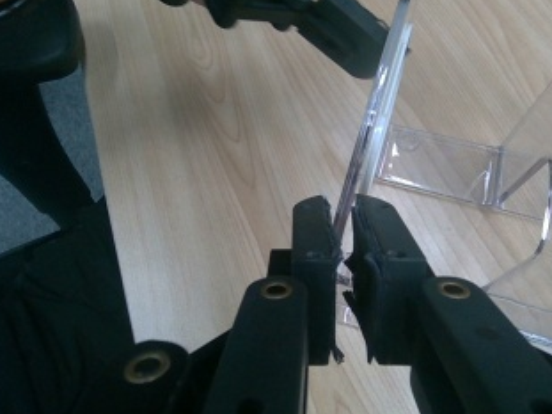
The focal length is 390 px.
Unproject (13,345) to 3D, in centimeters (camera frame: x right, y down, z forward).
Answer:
(-19.3, 10.3, 30.0)

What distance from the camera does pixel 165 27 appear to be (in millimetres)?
342

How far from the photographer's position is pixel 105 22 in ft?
1.16

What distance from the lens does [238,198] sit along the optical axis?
0.27 meters

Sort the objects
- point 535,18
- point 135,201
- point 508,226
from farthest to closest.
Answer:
point 535,18
point 135,201
point 508,226

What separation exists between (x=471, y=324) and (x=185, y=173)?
24.3cm

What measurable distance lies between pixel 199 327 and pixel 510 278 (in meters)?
0.19

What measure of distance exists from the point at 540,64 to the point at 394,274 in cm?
29.7

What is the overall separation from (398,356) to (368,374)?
0.485 feet

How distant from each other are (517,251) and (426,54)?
16.6cm

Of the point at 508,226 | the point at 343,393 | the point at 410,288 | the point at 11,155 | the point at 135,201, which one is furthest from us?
the point at 11,155

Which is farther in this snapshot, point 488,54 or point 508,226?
point 488,54

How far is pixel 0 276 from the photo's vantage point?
15.94 inches

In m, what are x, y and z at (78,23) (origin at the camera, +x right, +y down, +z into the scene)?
(-0.161, -0.151, 0.329)

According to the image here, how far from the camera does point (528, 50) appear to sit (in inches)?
11.22

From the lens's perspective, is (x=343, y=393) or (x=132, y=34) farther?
(x=132, y=34)

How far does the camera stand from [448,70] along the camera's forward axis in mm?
287

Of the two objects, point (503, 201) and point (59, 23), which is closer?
point (503, 201)

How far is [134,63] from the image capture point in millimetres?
329

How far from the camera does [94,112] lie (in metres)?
0.31

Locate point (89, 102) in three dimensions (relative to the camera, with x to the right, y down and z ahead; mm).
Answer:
(-148, -84, 319)

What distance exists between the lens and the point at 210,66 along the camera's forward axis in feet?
1.04

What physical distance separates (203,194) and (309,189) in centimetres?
7.3
